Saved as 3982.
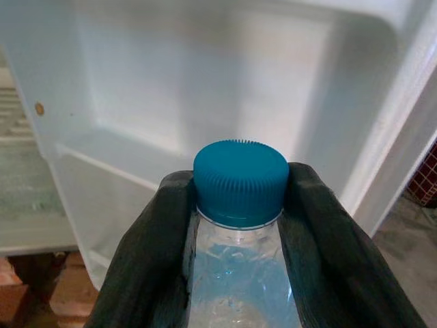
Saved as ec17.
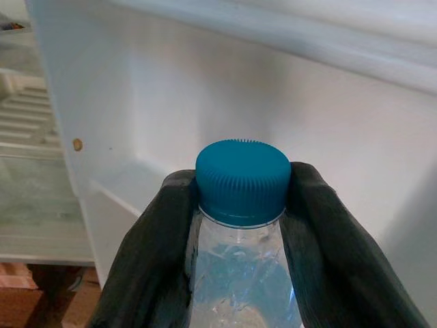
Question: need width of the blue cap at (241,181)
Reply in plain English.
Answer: About 0.027 m.

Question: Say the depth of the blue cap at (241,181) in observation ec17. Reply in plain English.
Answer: Roughly 0.074 m from the viewpoint.

